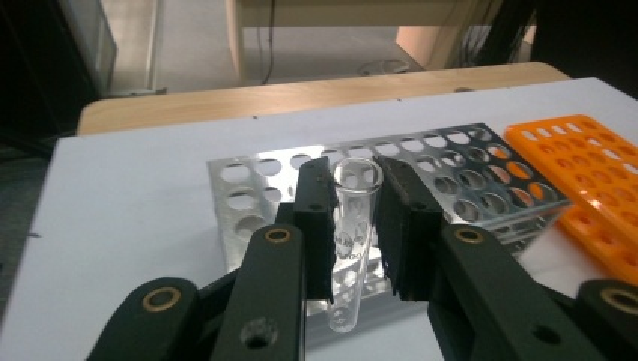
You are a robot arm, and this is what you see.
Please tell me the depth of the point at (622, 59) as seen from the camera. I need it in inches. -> 40.5 in
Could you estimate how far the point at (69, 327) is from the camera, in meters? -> 0.212 m
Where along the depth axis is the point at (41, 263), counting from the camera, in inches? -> 9.5 in
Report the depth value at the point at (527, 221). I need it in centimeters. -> 24.9 cm
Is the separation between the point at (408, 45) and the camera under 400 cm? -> yes
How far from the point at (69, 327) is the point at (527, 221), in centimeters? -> 33.1 cm
